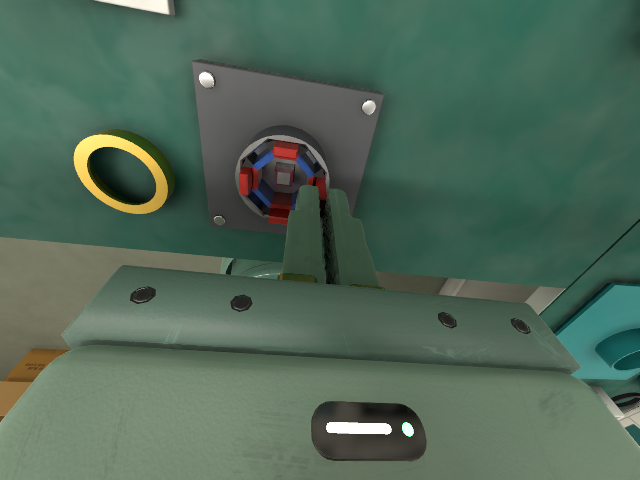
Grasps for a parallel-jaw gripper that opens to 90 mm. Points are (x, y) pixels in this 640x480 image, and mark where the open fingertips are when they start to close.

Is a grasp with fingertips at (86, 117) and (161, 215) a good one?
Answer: Yes

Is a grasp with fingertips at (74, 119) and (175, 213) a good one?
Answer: Yes

